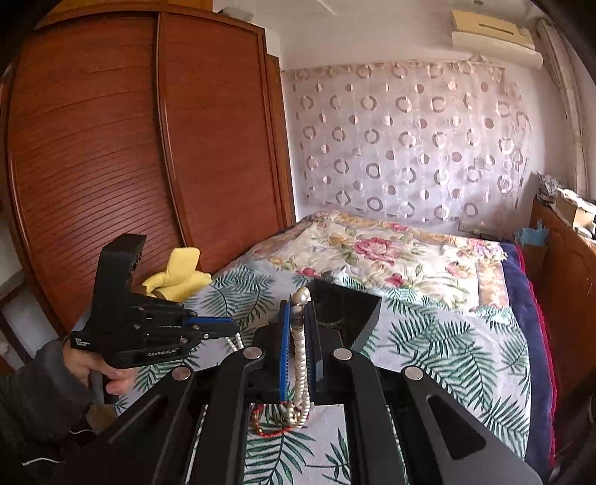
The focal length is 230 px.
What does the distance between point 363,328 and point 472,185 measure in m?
1.968

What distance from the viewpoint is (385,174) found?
1.910 m

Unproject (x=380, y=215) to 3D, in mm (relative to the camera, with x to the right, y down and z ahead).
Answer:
(814, -351, 2107)

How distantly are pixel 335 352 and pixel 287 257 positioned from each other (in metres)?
1.023

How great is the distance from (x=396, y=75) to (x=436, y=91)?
36.9 cm

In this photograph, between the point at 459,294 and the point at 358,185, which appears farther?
the point at 358,185

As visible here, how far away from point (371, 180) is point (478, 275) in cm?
142.1

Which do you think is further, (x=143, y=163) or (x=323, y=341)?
(x=143, y=163)

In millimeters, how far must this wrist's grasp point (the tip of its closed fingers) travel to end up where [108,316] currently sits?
157

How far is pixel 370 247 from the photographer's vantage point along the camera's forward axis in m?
1.200

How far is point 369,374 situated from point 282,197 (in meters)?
1.512

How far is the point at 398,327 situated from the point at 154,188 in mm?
984

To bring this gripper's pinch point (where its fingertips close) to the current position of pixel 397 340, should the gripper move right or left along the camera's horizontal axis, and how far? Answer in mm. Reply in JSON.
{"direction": "right", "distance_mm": 158}

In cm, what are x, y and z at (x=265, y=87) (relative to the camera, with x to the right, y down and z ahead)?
(-19.4, -100.8, 113.9)

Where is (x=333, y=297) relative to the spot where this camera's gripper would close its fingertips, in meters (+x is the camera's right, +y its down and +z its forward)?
(0.062, 0.042, 0.262)

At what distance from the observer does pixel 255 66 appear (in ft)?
3.395

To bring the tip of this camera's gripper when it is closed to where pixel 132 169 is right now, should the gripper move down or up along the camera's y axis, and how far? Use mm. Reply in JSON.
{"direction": "up", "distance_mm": 363}

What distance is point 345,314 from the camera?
1.239 ft

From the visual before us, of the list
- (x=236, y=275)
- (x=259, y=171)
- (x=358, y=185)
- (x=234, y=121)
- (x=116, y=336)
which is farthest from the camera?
(x=358, y=185)

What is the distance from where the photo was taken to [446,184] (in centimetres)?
162.6

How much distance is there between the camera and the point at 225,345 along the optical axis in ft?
1.161

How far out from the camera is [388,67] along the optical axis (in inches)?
55.28

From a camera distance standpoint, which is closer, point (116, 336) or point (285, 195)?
point (116, 336)

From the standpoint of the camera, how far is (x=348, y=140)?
1.946m

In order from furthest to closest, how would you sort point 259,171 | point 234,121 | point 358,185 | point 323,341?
point 358,185 → point 259,171 → point 234,121 → point 323,341

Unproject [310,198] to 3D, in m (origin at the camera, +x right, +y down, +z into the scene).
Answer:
(0.142, -0.575, 2.448)

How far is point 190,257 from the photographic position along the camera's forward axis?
71.8 cm
